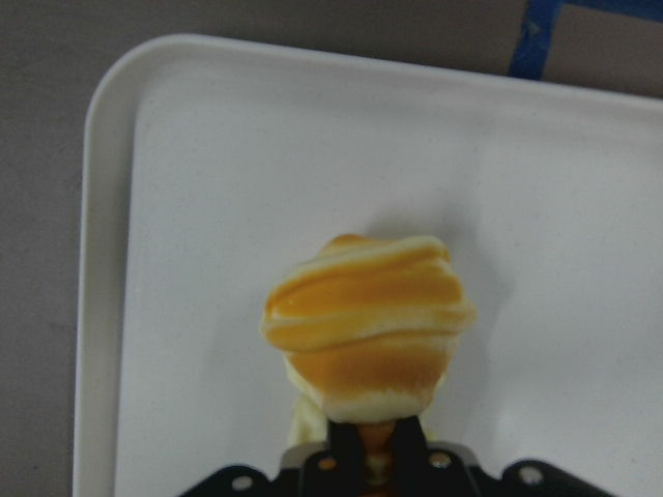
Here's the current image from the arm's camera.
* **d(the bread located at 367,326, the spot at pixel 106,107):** 11 cm
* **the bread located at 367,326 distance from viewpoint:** 12 cm
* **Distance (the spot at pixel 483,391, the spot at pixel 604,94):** 10 cm
